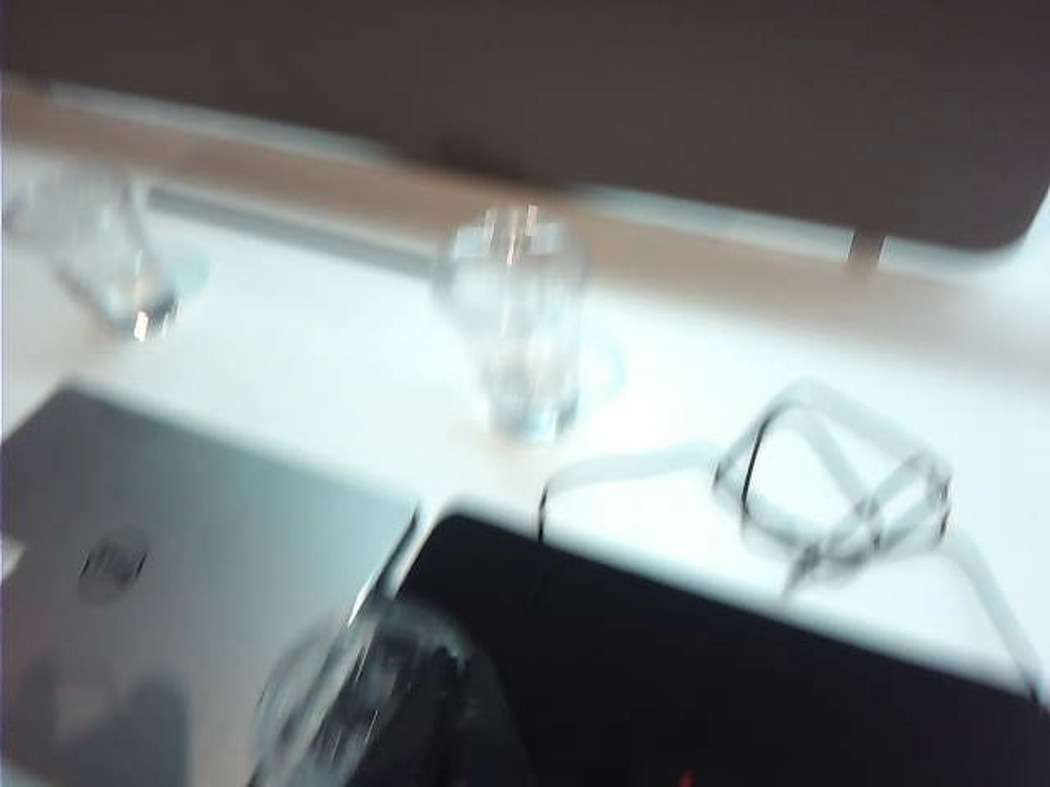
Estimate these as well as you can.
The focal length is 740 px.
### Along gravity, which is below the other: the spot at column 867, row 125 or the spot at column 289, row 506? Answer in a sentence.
The spot at column 289, row 506 is lower.

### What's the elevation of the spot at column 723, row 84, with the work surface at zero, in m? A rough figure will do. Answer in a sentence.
It's 0.14 m up.

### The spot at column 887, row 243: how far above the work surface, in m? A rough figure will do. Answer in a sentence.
It's 0.02 m up.

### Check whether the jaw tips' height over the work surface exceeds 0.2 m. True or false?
true

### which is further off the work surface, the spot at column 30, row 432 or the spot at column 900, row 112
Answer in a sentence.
It's the spot at column 900, row 112.

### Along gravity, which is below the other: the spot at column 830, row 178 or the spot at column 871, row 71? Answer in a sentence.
It's the spot at column 830, row 178.

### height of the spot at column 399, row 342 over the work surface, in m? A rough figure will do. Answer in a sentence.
Its height is 0.00 m.

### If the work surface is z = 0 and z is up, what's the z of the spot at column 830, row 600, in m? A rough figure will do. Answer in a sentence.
Its height is 0.00 m.

